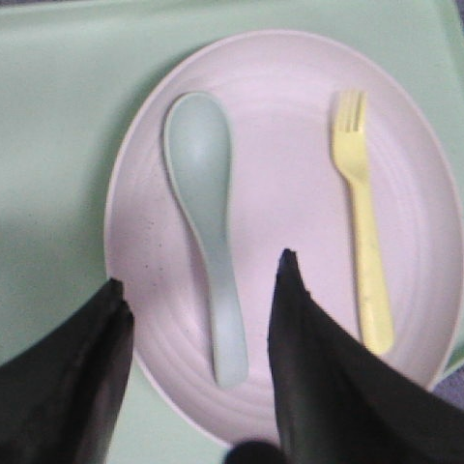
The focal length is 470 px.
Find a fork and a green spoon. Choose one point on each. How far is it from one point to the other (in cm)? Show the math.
Fork: pixel (350, 155), depth ≈ 29.4 cm
Green spoon: pixel (197, 135), depth ≈ 25.1 cm
Offset in the image plane ≈ 9.3 cm
Depth offset = 29.4 − 25.1 = 4.3 cm
Distance = √(offset in the image plane² + depth offset²) = √(9.3² + 4.3²) = 10.2 cm
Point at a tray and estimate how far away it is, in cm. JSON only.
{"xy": [23, 97], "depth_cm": 22.1}
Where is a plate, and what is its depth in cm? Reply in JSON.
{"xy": [276, 81], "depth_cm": 28.4}
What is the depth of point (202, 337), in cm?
24.3
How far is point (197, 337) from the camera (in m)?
0.242
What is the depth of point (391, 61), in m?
0.333
